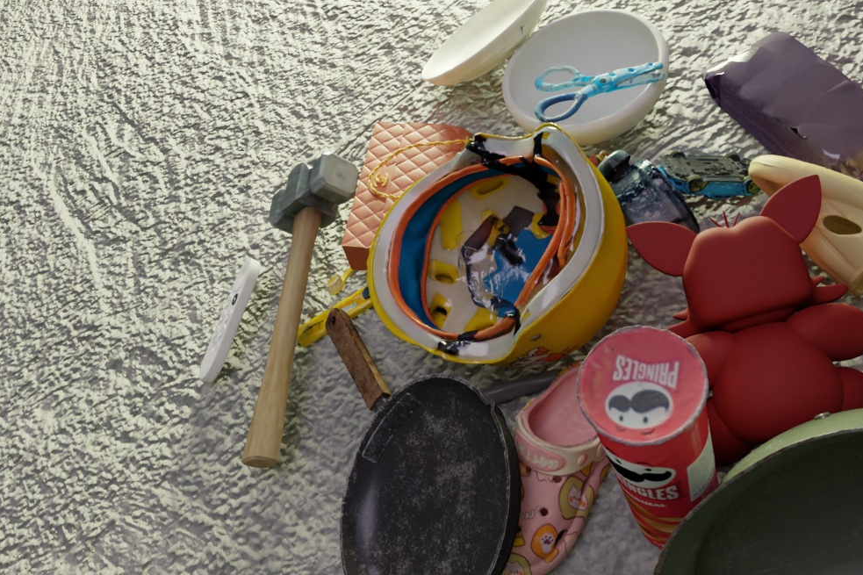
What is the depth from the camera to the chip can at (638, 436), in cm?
53.8
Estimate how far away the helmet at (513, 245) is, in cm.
72.3
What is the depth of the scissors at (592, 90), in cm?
79.8
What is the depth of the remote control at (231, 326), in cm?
84.5
